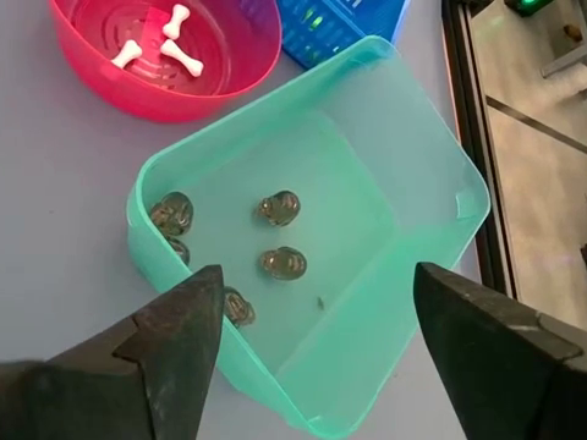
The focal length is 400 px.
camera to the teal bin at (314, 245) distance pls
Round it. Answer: 25 centimetres
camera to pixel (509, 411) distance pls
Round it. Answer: 7 centimetres
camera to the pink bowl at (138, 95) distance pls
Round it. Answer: 18 centimetres
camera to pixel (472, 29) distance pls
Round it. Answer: 42 centimetres
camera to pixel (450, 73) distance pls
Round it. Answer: 40 centimetres
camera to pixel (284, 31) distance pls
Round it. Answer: 26 centimetres
